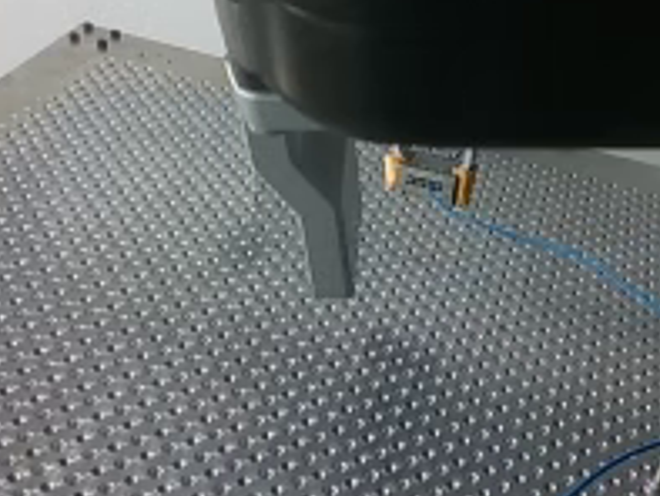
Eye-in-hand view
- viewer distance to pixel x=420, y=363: 28.4 in
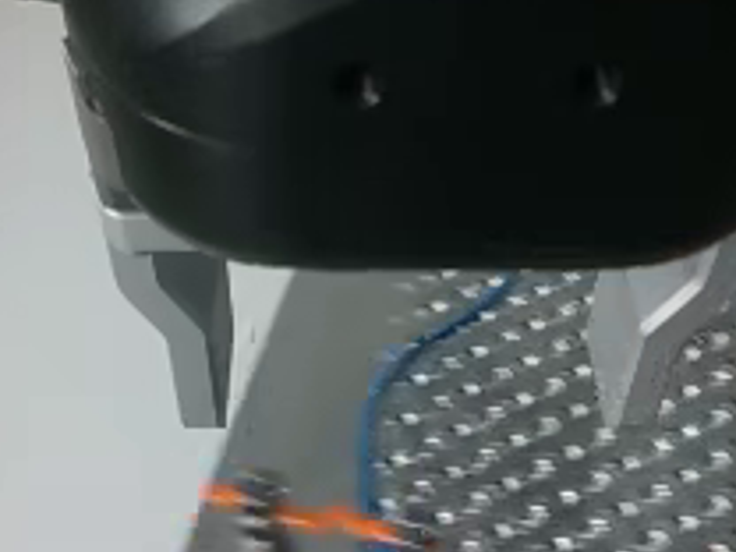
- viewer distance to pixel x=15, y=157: 61.8 in
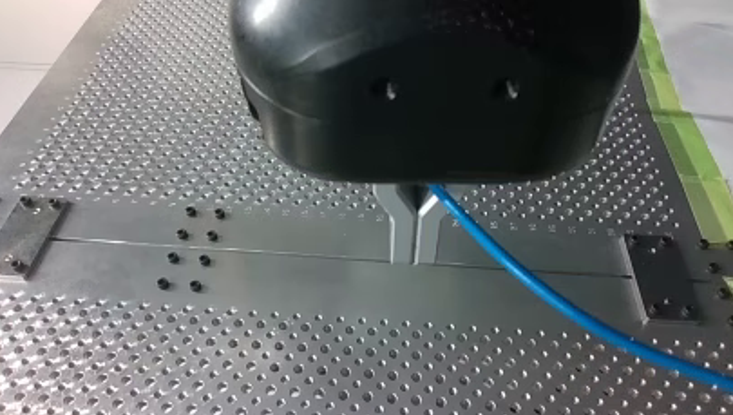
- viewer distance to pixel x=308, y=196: 23.5 in
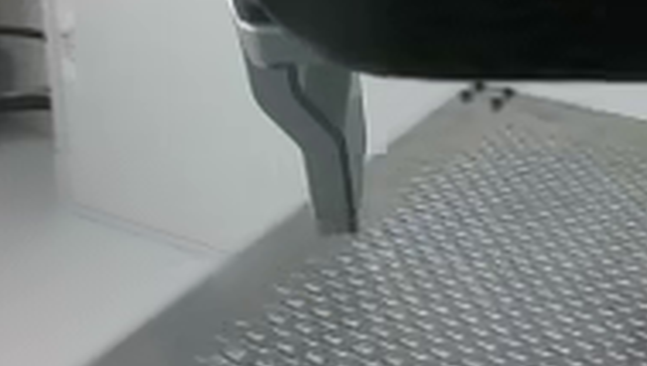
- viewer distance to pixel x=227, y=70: 68.6 in
